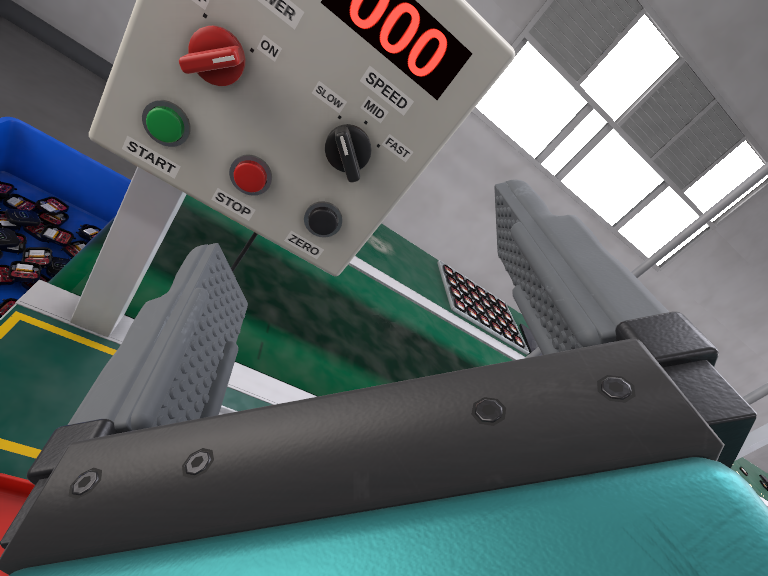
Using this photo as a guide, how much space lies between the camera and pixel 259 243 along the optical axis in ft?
2.616

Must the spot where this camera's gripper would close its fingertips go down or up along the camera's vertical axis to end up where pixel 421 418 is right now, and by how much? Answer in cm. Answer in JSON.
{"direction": "down", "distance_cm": 3.3}

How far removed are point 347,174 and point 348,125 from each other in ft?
0.107

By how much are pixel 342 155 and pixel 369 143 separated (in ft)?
0.082

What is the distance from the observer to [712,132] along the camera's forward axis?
2.726 m

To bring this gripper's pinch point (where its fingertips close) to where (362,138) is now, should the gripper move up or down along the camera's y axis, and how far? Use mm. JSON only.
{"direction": "up", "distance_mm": 86}

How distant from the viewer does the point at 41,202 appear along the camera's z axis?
2.568ft

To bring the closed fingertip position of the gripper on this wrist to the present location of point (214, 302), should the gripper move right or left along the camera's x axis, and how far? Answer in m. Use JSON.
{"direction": "left", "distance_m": 0.046}

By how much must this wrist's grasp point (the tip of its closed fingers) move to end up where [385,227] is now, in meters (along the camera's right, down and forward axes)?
(0.012, -0.163, 1.105)

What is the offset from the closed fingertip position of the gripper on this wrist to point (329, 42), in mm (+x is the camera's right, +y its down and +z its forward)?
(-25, -135, 107)

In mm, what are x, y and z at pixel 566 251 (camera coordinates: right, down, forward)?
(44, -9, 103)

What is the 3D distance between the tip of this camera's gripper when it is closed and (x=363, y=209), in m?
0.179

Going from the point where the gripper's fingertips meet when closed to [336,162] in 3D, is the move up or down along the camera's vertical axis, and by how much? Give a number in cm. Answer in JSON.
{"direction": "up", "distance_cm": 7.2}

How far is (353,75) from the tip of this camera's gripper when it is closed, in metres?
0.169

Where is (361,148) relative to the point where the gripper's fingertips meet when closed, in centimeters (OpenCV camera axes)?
(-0.8, -8.0, 13.8)

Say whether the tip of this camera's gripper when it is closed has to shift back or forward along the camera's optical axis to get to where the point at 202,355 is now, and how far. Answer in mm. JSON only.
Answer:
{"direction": "back", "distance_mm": 32}

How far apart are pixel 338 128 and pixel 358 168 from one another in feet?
0.092

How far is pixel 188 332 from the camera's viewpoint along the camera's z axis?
0.367ft

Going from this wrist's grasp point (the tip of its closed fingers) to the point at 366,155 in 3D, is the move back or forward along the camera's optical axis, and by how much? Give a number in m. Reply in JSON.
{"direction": "forward", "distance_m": 0.141}

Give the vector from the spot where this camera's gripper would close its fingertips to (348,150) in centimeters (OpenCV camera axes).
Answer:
(-1.5, -7.4, 12.3)
